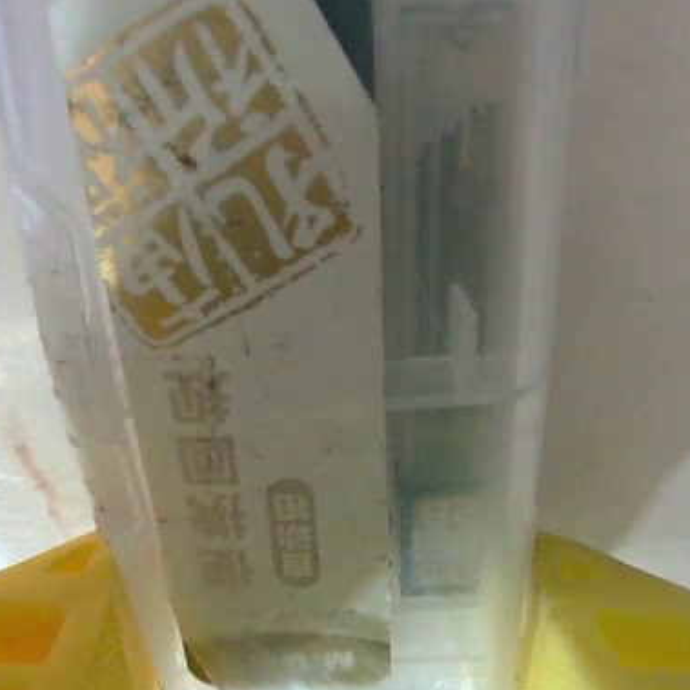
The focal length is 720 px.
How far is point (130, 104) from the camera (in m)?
0.07
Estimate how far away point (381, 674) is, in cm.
8.1
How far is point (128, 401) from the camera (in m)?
0.08
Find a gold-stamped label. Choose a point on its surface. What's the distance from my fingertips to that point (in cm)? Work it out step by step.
Where the fingertips would meet: at (334, 572), depth: about 9.4 cm
Gold-stamped label: at (212, 175), depth: about 6.8 cm
Forward = object depth - fingertip depth = 6.8 - 9.4 = -2.6 cm
Right of the fingertips: about -1.2 cm
Down from the fingertips: about -4.7 cm
Distance = sqrt(forward^2 + right^2 + down^2) = sqrt((-2.6)^2 + (-1.2)^2 + (-4.7)^2) = 5.5 cm
